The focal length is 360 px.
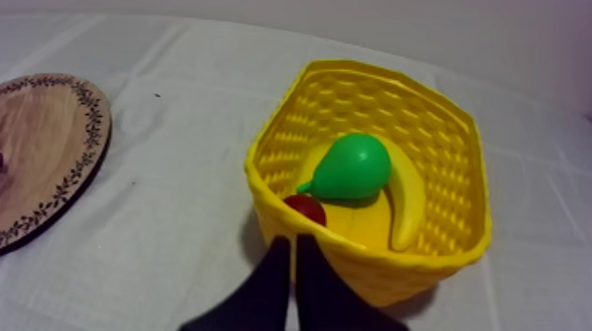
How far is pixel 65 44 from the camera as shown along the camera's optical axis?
50.2 cm

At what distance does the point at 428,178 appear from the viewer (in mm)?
364

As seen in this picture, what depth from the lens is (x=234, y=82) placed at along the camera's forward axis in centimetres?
47.6

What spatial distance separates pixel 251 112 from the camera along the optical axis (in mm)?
435

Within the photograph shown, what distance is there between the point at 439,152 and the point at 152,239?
296 millimetres

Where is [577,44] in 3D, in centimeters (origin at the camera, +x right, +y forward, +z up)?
(59.2, 55.3, 25.8)

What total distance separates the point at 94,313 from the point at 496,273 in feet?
1.233

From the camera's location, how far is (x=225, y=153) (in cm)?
38.0

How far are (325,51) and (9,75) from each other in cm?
53.4

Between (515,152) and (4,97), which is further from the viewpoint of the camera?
(515,152)

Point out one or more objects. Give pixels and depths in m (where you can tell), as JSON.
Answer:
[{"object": "small red fruit", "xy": [307, 207]}, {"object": "banana", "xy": [404, 212], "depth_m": 0.328}, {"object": "yellow basket", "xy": [384, 273], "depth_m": 0.210}, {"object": "pear", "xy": [352, 168], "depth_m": 0.324}]

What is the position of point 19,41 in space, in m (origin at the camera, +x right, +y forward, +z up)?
(-0.525, 0.501, 0.235)

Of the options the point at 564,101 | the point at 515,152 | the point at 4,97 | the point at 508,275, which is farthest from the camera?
the point at 564,101

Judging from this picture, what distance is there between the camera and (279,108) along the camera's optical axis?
0.275 metres

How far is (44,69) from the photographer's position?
17.57 inches

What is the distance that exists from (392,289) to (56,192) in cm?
31.0

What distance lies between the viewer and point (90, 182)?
0.322 metres

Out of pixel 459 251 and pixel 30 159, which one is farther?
pixel 30 159
